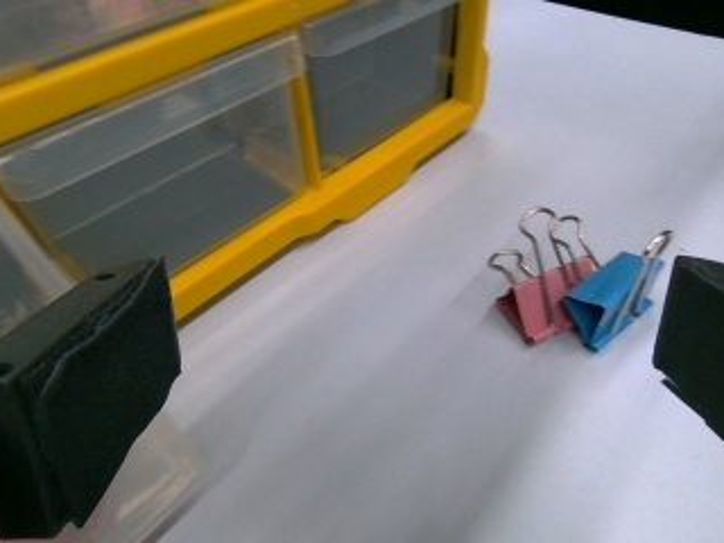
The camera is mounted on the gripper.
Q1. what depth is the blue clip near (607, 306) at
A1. ~19.1 cm

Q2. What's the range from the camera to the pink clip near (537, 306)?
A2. ~20.9 cm

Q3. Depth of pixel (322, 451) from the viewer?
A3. ~18.5 cm

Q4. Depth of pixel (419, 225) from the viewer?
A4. ~26.9 cm

